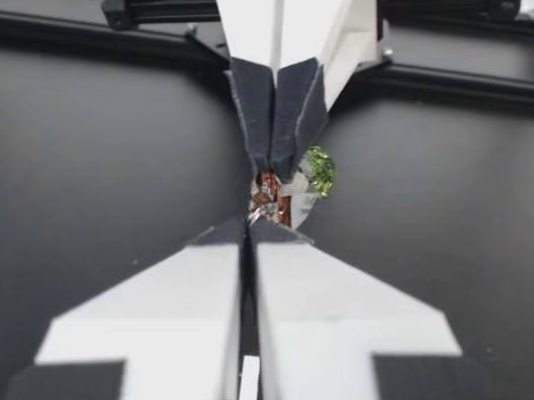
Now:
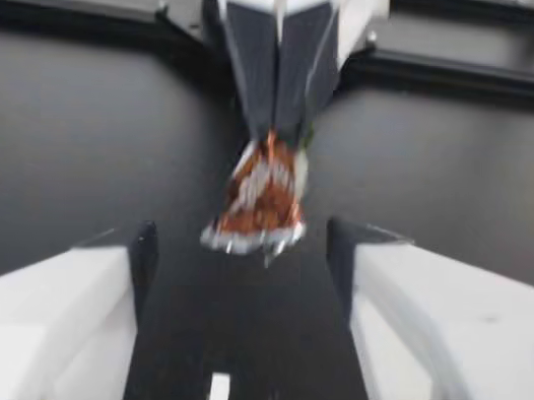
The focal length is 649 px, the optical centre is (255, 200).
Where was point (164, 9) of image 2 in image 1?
[193, 31]
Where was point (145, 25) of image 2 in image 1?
[175, 46]
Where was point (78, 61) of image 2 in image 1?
[114, 80]
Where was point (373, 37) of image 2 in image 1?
[389, 51]
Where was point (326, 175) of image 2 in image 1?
[345, 178]
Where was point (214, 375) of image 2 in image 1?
[245, 358]
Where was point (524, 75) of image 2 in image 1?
out of view
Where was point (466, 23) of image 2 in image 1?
[479, 37]
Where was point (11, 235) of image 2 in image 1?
[58, 234]
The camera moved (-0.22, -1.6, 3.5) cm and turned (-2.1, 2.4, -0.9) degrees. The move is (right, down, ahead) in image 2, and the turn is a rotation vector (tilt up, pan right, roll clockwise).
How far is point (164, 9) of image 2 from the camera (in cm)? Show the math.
Same point in image 1: (193, 31)
Lens distortion: small
With the camera's turn undone = (193, 31) rotated by (2.1, -2.4, 0.9) degrees = (168, 3)
Shift in y = 3 - 9 = -6 px, too small to triangulate
Depth: about 57.1 cm
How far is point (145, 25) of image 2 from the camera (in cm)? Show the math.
Same point in image 1: (175, 46)
Lens distortion: small
With the camera's turn undone = (175, 46) rotated by (2.1, -2.4, 0.9) degrees = (149, 18)
Shift in y = 18 - 25 = -7 px, too small to triangulate
Depth: about 57.4 cm
